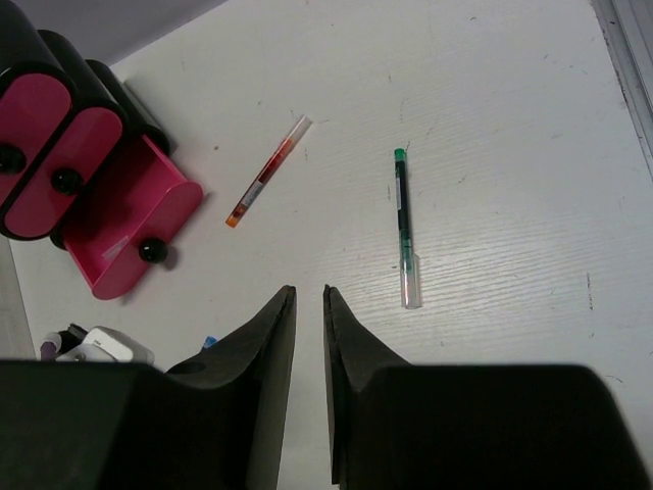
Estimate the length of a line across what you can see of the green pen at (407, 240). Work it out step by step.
Physical span ≈ 14.4 cm
Endpoints: (401, 148), (412, 309)
Apparent span = √((412 − 401)² + (309 − 148)²) = 161 px
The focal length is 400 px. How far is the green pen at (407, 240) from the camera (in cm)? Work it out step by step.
Distance from the camera = focal length × physical span / apparent span = 400 × 14.4 / 161 = 35.8 cm
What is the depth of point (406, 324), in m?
0.33
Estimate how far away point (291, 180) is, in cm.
41.5
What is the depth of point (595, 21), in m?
0.32
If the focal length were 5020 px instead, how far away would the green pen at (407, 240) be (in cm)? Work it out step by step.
Distance from the camera = focal length × physical span / apparent span = 5020 × 14.4 / 161 = 449.0 cm
